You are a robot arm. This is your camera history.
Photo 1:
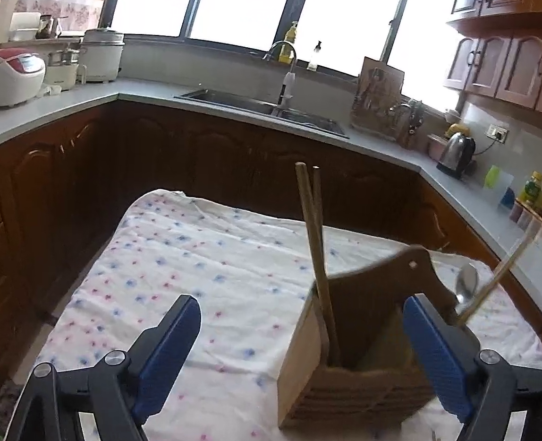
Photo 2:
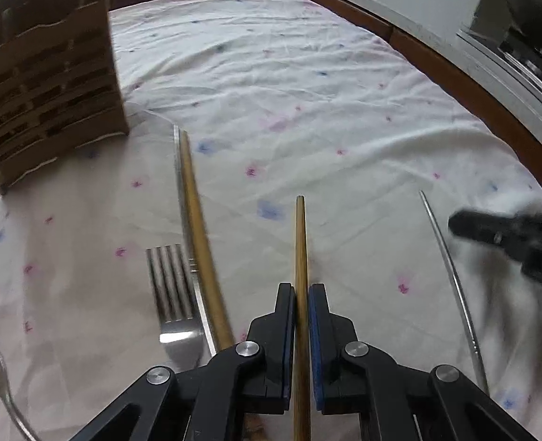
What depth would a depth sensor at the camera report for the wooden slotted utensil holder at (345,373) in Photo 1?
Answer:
172 mm.
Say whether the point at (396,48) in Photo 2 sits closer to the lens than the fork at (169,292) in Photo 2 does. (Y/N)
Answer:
N.
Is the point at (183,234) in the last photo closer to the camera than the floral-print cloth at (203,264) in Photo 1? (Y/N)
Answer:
Y.
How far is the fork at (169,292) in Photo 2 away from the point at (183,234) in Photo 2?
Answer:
37 mm.
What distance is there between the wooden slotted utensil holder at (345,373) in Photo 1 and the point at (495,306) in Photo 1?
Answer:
497 mm.
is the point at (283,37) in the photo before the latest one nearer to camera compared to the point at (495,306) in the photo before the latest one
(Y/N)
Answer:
N.
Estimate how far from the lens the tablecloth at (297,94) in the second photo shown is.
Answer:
260 mm.
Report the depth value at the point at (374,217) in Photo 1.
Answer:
1322 mm.
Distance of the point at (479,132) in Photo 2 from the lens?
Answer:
261 mm.
